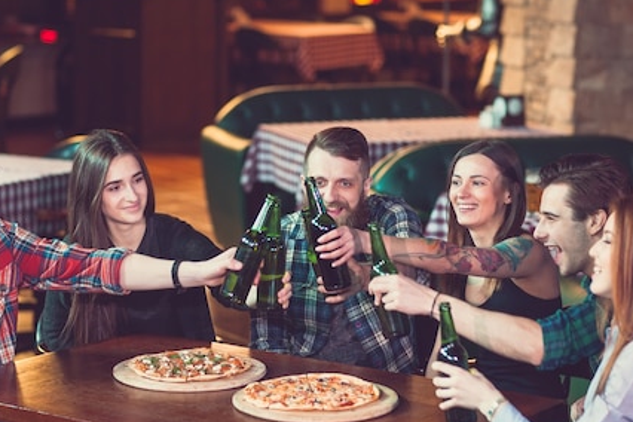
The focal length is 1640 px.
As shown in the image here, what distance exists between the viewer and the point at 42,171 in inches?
245

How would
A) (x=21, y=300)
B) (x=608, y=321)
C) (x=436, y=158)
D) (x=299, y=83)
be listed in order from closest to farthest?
(x=608, y=321) → (x=436, y=158) → (x=21, y=300) → (x=299, y=83)

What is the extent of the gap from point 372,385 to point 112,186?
96 centimetres

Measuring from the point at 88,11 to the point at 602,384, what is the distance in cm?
1014

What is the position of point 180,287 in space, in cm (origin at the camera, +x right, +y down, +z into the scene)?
(-32, 18, 388)

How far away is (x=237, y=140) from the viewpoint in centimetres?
773

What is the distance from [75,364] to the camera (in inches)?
140

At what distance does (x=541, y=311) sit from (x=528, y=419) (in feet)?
2.23

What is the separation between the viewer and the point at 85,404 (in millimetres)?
3203

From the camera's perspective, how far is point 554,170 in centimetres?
369

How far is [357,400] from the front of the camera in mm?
3169

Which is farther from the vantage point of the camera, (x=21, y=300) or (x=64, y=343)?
(x=21, y=300)

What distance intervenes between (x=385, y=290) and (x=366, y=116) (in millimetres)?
4864

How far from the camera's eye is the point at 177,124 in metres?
12.9

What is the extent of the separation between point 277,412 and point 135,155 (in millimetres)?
1055

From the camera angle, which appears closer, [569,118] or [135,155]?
[135,155]

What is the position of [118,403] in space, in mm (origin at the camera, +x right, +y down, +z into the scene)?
(-391, 379, 3217)

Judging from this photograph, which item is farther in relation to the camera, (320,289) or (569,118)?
(569,118)

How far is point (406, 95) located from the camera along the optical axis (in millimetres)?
8287

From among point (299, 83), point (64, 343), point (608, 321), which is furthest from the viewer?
point (299, 83)

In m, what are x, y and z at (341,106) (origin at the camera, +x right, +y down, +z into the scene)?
(0.12, -0.52, 8.13)

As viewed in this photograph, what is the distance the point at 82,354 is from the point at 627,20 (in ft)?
17.3

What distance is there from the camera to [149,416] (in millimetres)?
3116
